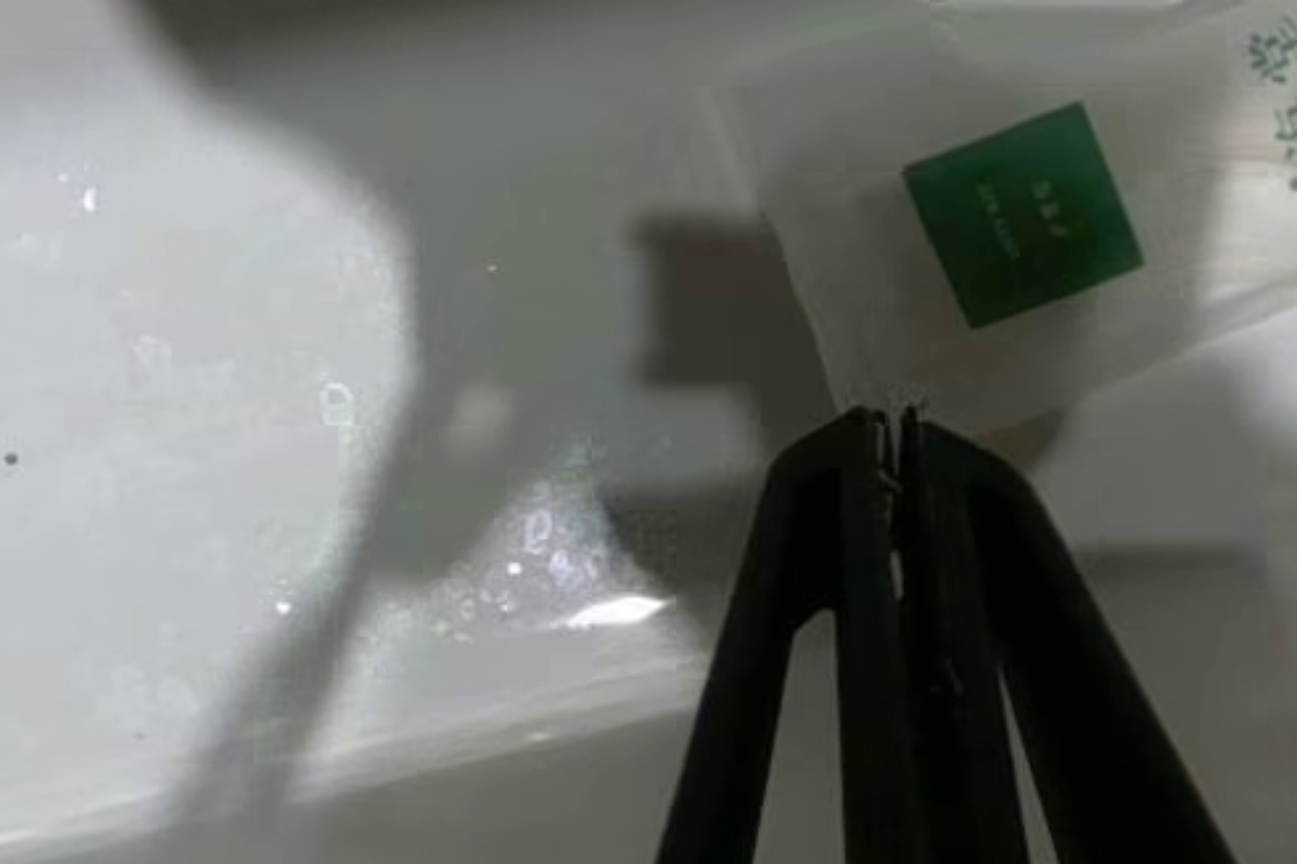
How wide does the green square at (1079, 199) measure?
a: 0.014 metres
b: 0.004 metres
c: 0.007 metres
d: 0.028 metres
d
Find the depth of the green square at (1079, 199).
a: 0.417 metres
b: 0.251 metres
b
